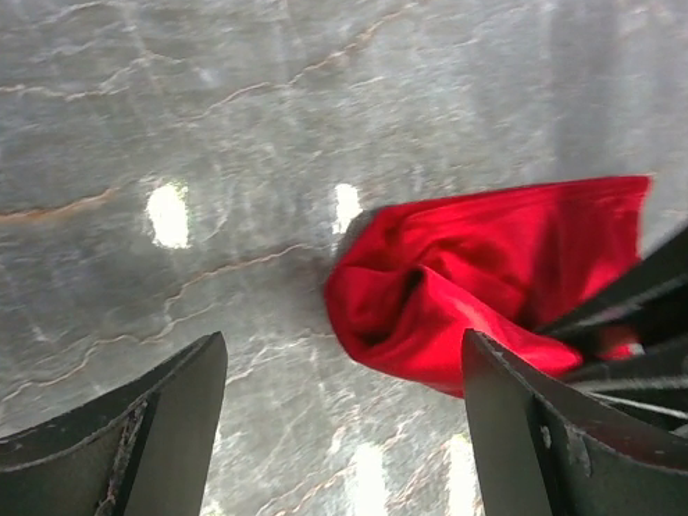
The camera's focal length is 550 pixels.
What depth would a depth sensor at the camera report for the point at (159, 271), in millimetres? Roughly is fine. 155 millimeters
What depth would a depth sensor at the camera report for the point at (61, 128), in millimetres? Roughly is fine. 136 millimeters
What depth would a depth sensor at the camera report for the point at (43, 274), in millimetres? Roughly is fine. 138 millimeters
What depth would a depth sensor at the camera report for the point at (328, 441), in millimetres? Roughly is fine. 200 millimeters
